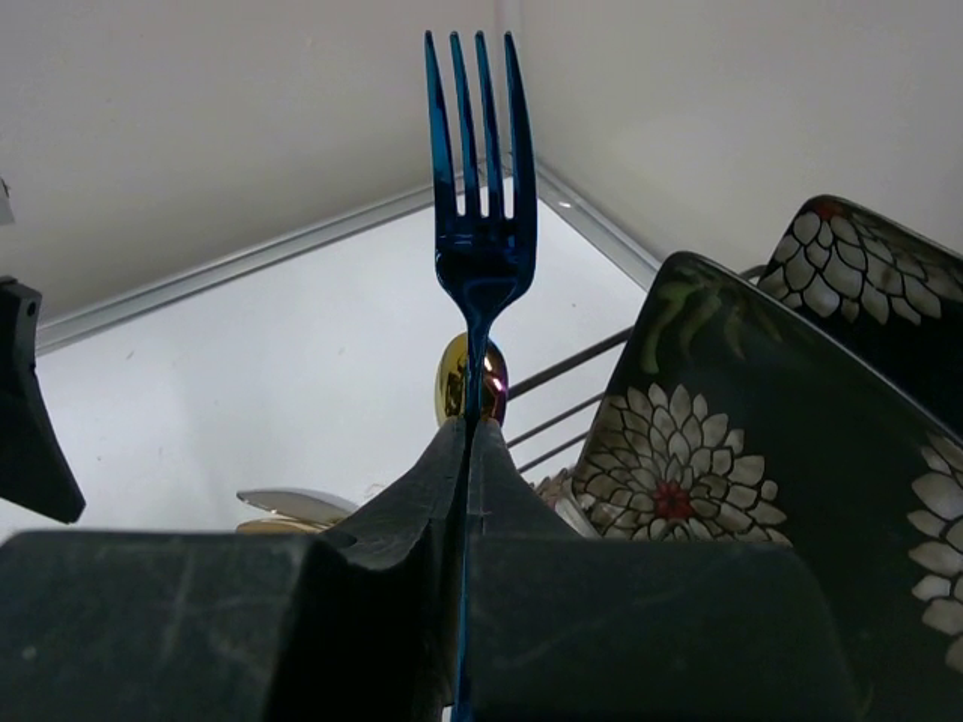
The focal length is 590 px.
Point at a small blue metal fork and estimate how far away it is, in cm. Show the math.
Location: (483, 251)
Opposite edges: (435, 234), (536, 229)
Apparent size = sqrt((536 - 435)^2 + (234 - 229)^2) = 101 px
Physical size ≈ 2.3 cm
Depth = focal length * physical size / apparent size = 590 * 2.3 / 101 = 13.4 cm
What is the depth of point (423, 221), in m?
0.668
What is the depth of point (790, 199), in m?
0.444
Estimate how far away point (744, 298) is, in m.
0.239
